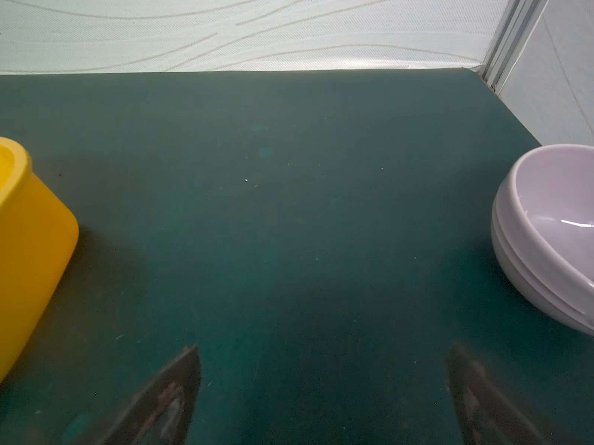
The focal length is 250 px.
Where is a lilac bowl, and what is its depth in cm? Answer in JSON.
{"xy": [573, 239], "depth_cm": 18.0}
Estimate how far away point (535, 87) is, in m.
0.358
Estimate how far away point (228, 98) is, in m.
0.332
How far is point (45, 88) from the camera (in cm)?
33.7
